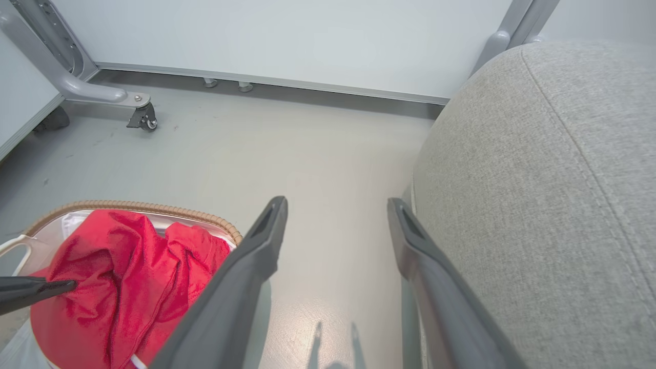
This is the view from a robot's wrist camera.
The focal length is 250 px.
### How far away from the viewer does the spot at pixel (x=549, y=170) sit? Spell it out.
seventeen centimetres

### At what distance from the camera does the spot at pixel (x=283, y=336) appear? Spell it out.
thirty-seven centimetres

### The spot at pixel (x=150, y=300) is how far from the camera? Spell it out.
twenty-six centimetres

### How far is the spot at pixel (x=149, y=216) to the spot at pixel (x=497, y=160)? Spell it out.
forty centimetres

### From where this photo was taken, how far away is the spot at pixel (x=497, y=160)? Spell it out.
twenty-one centimetres

